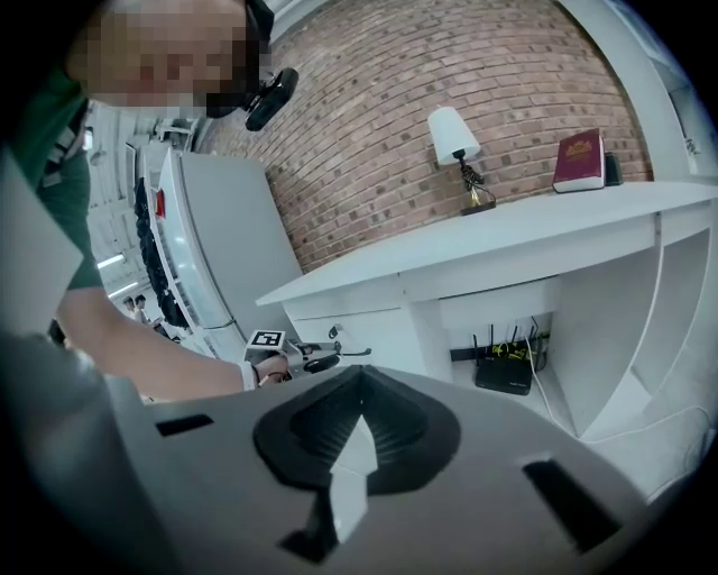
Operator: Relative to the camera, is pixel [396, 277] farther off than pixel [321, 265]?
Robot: no
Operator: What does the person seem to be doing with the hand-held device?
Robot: Reaching for the drawer of the white desk
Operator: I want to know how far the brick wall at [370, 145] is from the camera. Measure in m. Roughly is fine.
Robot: 0.64m
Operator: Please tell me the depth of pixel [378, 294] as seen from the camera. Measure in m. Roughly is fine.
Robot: 0.29m
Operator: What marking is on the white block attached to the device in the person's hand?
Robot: It has a black and white square marker pattern, like a fiducial tag.
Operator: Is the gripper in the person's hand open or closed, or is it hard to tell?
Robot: Hard to tell from this view
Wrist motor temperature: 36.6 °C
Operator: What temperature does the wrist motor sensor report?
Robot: 36.6 °C
